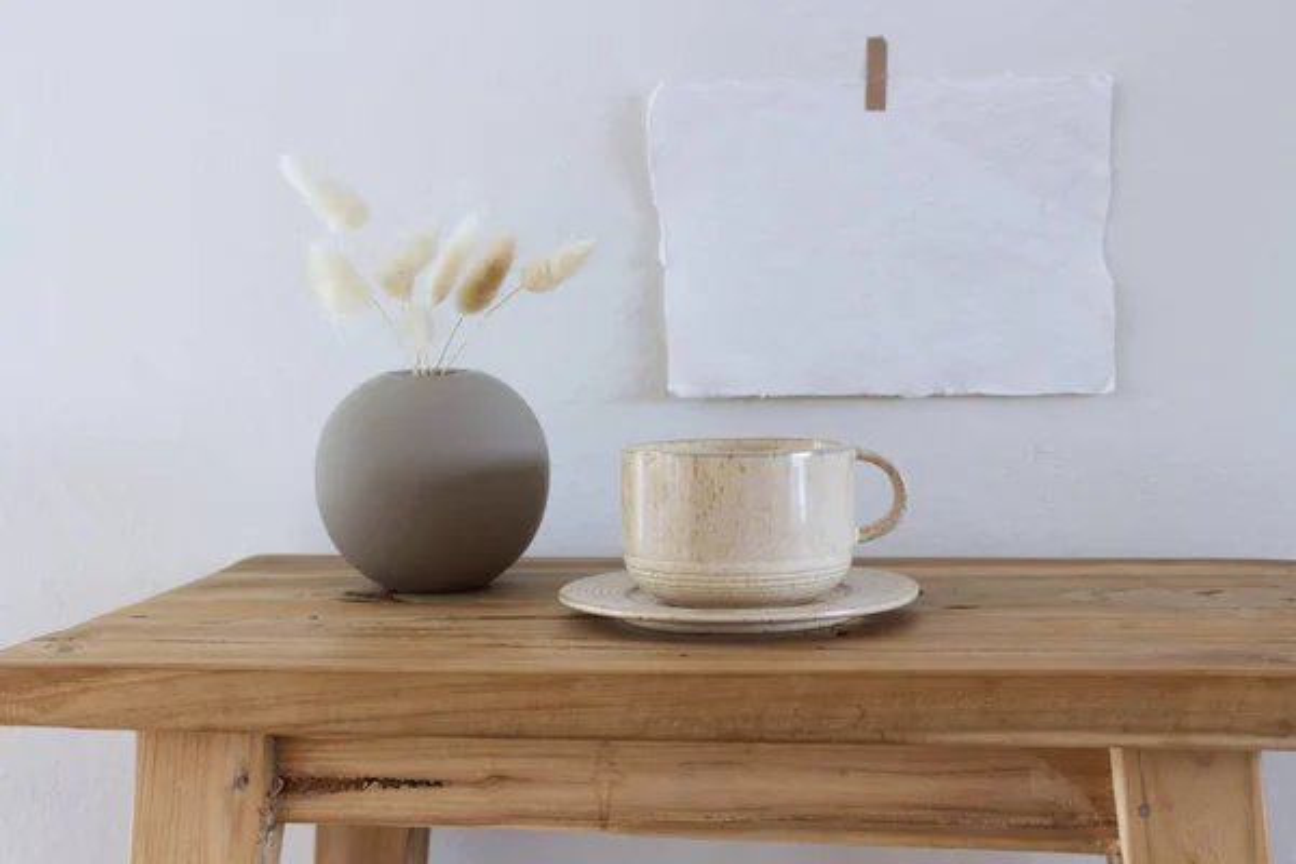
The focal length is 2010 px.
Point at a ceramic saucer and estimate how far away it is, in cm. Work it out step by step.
Position in the image: (739, 621)
Endpoints: (562, 603), (916, 595)
Apparent size = √((916 - 562)² + (603 - 595)²) = 354 px
Physical size ≈ 14.3 cm
Distance from the camera = focal length × physical size / apparent size = 2010 × 14.3 / 354 = 81.2 cm
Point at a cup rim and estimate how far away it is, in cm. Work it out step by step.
Position in the image: (741, 448)
Endpoints: (623, 448), (854, 446)
Apparent size = √((854 - 623)² + (448 - 446)²) = 231 px
Physical size ≈ 9.9 cm
Distance from the camera = focal length × physical size / apparent size = 2010 × 9.9 / 231 = 86.1 cm
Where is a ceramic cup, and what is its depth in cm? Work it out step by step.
Position in the image: (746, 519)
Endpoints: (623, 528), (903, 506)
Apparent size = √((903 - 623)² + (528 - 506)²) = 281 px
Physical size ≈ 11.2 cm
Distance from the camera = focal length × physical size / apparent size = 2010 × 11.2 / 281 = 80.1 cm
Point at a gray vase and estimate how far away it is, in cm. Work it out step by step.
Position in the image: (433, 480)
Endpoints: (316, 493), (547, 467)
Apparent size = √((547 - 316)² + (493 - 467)²) = 232 px
Physical size ≈ 10.2 cm
Distance from the camera = focal length × physical size / apparent size = 2010 × 10.2 / 232 = 88.4 cm
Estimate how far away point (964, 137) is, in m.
1.00
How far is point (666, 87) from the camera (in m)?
1.02
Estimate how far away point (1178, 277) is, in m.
1.00
